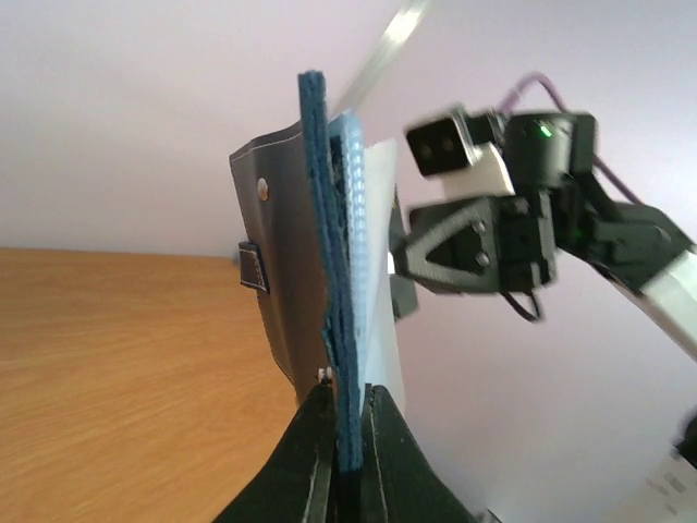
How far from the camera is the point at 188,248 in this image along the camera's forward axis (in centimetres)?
86.2

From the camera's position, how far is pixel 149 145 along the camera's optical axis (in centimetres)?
63.8

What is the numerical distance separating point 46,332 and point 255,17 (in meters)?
0.510

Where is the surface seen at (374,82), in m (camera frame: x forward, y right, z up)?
(0.882, 0.060, 0.365)

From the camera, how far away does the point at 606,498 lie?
0.702m

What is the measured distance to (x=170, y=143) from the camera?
0.663 metres

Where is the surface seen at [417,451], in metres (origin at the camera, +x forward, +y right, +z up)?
(0.065, 0.011, -0.030)

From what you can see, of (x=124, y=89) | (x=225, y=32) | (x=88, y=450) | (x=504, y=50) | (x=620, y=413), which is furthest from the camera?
(x=504, y=50)

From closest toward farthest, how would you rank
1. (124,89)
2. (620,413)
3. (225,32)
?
(124,89), (225,32), (620,413)

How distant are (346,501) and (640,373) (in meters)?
0.791

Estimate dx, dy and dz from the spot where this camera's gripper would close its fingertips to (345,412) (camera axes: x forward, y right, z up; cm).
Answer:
(-2.2, -0.1, 0.7)

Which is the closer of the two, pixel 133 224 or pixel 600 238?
pixel 600 238

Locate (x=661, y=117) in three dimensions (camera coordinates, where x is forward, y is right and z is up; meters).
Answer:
(0.672, 0.504, 0.225)

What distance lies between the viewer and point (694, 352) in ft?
1.165

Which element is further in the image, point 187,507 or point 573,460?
point 573,460

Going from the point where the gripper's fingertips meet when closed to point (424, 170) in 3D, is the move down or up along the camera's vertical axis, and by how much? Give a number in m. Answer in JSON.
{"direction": "up", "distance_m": 0.098}

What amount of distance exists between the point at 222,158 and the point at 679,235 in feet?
2.208

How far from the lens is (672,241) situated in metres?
0.318

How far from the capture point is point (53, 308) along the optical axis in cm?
53.8

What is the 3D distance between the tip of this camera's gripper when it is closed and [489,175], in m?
0.241

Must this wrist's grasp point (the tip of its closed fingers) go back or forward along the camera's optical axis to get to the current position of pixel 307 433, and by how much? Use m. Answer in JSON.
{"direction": "back", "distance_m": 0.025}

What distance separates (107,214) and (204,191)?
175 millimetres

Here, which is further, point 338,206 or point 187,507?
point 187,507

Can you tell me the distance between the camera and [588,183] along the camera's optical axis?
0.331 metres

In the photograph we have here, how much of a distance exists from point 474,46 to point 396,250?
70.8cm

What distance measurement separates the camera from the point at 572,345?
72.2 cm

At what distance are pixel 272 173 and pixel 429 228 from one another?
0.493 ft
